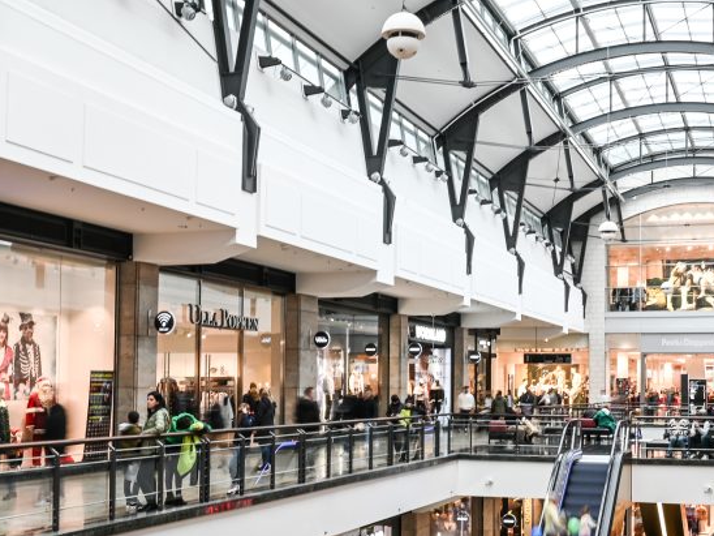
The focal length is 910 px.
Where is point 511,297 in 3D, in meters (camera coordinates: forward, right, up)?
(29.93, 5.15, -1.01)

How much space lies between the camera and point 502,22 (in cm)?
2359

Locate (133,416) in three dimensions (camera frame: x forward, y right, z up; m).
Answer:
(14.34, -3.42, -2.32)

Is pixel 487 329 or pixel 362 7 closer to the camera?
pixel 362 7

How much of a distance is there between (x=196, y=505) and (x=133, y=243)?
6.09 m

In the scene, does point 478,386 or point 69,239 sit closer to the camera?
point 69,239

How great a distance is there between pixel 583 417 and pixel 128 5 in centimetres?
1264

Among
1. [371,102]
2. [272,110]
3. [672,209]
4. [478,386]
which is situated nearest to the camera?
[272,110]

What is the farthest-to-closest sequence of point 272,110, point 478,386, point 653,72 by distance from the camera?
point 478,386 → point 653,72 → point 272,110

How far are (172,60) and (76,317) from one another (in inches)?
171

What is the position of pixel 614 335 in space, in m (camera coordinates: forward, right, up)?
(41.24, 11.96, -3.13)

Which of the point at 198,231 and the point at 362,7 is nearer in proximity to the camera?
the point at 198,231

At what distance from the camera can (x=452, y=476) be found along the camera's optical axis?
19.7 m

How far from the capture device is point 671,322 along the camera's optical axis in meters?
40.2

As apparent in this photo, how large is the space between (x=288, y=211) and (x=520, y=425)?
307 inches

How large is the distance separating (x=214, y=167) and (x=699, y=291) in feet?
104

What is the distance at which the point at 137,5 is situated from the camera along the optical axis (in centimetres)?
1462

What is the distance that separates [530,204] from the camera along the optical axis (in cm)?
3702

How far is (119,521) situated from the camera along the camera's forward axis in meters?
9.62

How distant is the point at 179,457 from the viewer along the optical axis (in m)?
10.7

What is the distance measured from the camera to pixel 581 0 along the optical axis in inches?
917

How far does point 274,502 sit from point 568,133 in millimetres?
19821

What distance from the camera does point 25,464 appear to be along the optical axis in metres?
8.63
